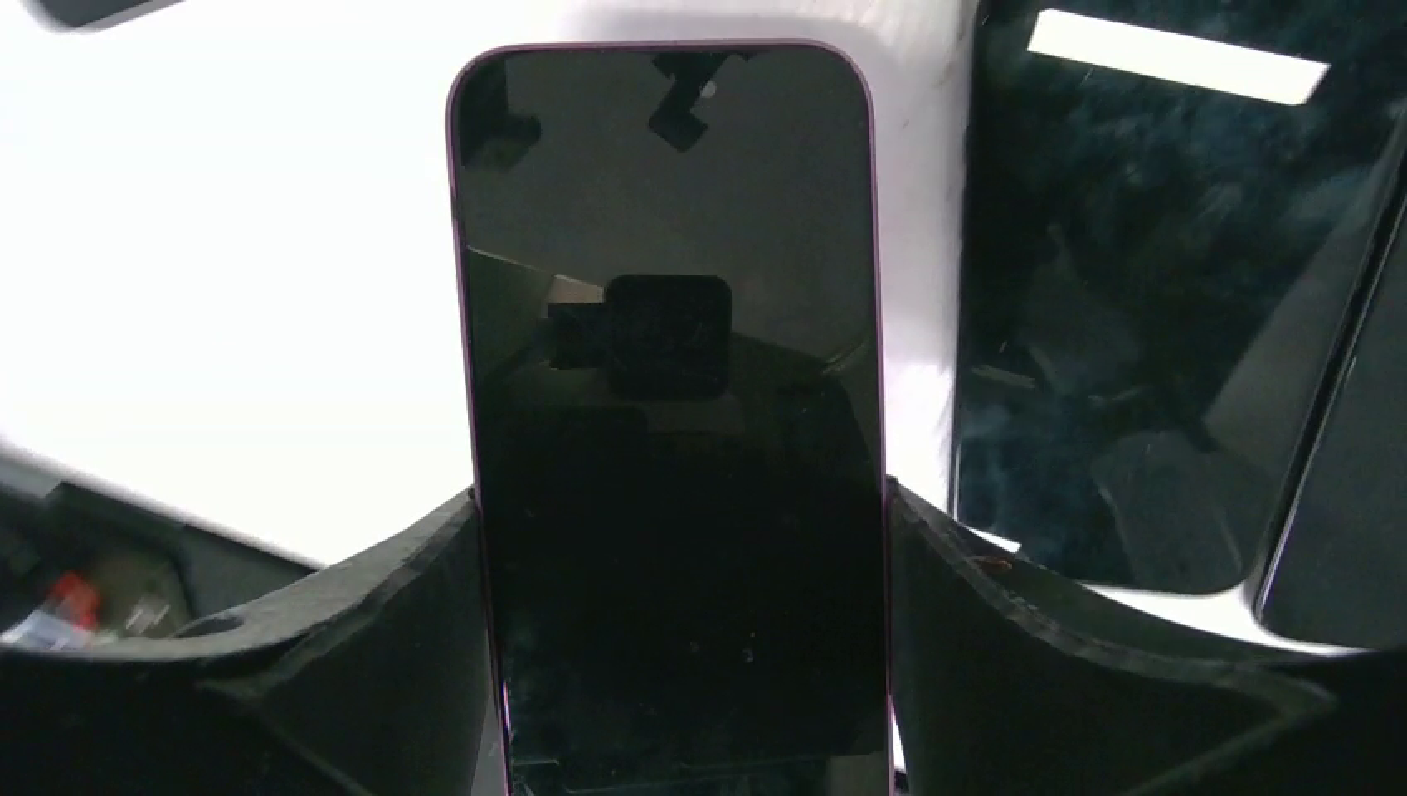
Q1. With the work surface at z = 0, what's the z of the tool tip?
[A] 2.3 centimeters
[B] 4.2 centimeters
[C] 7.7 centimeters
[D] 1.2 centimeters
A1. [B] 4.2 centimeters

